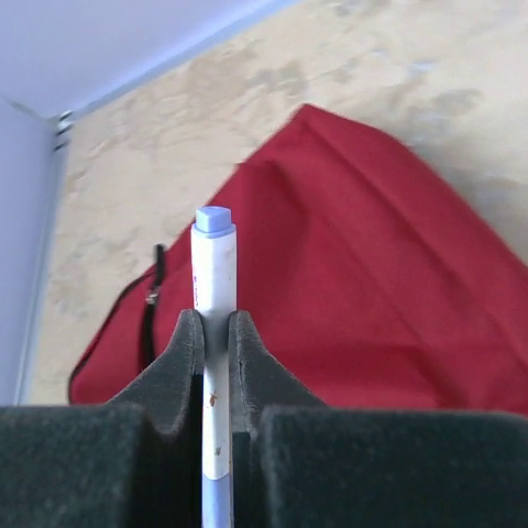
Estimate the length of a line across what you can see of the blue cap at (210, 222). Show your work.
Physical size: about 1.0 cm
Endpoints: (195, 222), (231, 222)
Size in pixels = 231 - 195 = 36 px
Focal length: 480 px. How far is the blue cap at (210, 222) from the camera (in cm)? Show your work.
Depth = focal length * physical size / size in pixels = 480 * 1.0 / 36 = 13.3 cm
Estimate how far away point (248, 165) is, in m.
0.356
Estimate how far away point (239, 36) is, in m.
0.566
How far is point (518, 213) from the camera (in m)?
0.328
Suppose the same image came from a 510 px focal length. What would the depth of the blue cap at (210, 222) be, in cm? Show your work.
Depth = focal length * physical size / size in pixels = 510 * 1.0 / 36 = 14.2 cm
